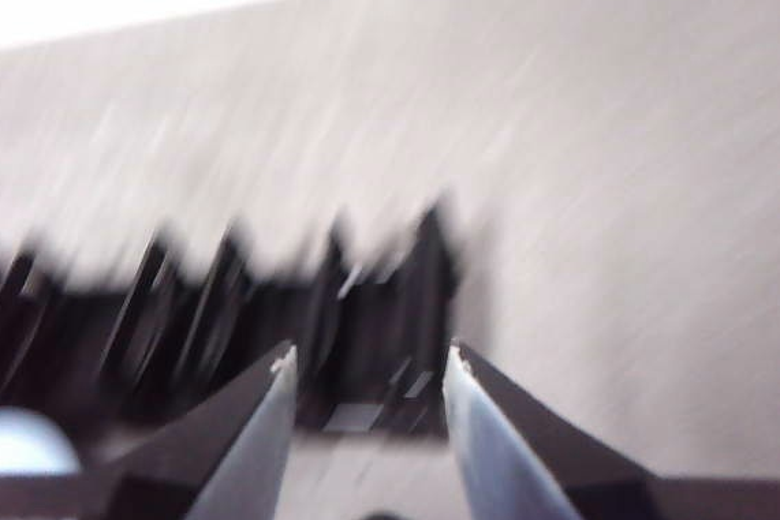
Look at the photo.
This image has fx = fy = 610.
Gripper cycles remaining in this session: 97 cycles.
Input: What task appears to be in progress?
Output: The gripper appears to be moving near a dark, slotted object on a pale surface.
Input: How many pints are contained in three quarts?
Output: Three quarts contain six pints.
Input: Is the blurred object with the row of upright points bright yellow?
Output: No, it is black.
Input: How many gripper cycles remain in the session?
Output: There are 97 gripper cycles remaining in the session.
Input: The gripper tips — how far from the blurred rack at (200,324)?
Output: Around 25.5cm
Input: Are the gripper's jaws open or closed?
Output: Open.
